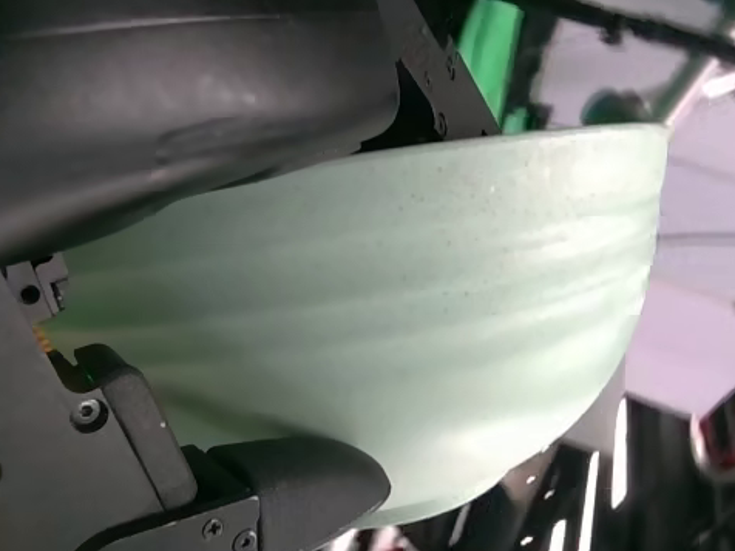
what is distance of the point at <521, 165> to the camera
Use m.
=> 0.11
Distance from camera: which is greater, the point at <442, 19> or the point at <567, 99>?
=> point at <567, 99>
Compute the depth of the point at <652, 548> in camera coordinates. Use m.
=> 4.52
Estimate the camera's range to the point at <700, 344>. Use m.
=> 1.88
